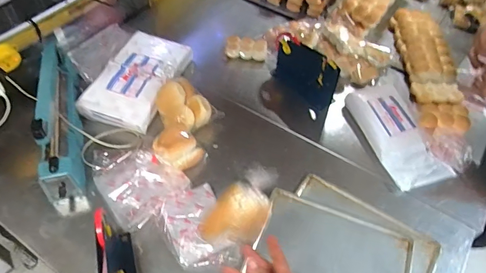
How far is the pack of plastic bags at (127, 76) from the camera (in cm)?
106.2
